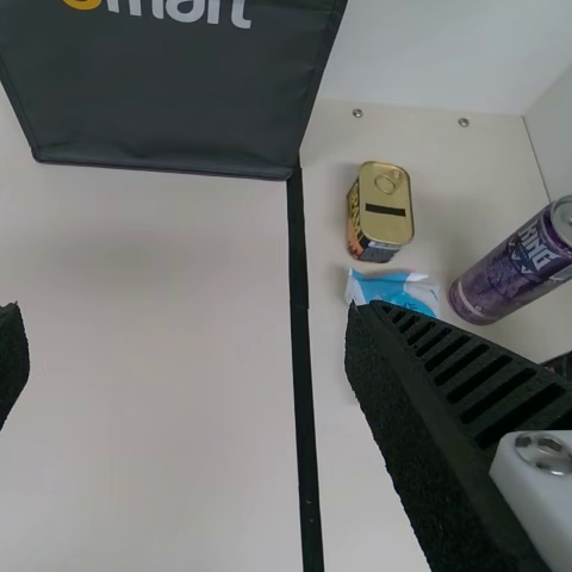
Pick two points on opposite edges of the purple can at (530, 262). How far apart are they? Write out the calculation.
Real span: about 5.6 cm
Endpoints: (513, 233), (548, 291)
Span in pixels = sqrt((548 - 513)^2 + (291 - 233)^2) = 68 px
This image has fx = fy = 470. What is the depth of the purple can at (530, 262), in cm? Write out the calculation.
Distance = focal length * real span / span in pixels = 470 * 5.6 / 68 = 38.7 cm
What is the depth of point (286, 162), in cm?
51.7
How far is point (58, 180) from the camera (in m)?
0.517
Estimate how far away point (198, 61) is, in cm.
40.3
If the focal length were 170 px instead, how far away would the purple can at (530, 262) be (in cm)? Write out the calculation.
Distance = focal length * real span / span in pixels = 170 * 5.6 / 68 = 14.0 cm
